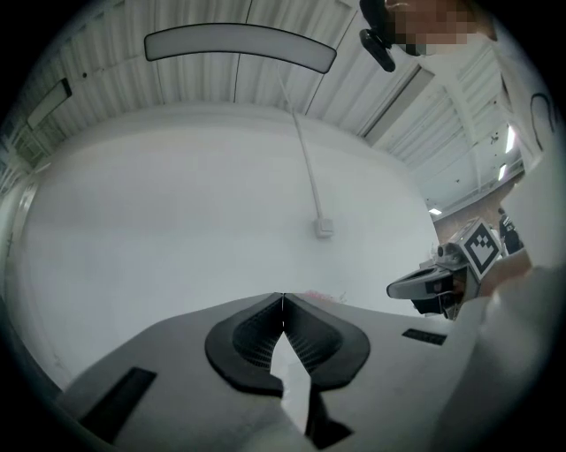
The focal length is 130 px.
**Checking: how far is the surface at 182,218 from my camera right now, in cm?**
Its depth is about 49.8 cm.

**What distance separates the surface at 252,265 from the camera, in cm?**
The depth is 51.4 cm.

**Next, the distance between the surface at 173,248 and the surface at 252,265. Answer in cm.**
They're about 33.1 cm apart.

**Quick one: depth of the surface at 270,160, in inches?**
I'd say 29.4 in.

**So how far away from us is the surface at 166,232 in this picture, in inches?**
The surface at 166,232 sits about 18.0 in away.

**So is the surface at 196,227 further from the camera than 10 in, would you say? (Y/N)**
Y

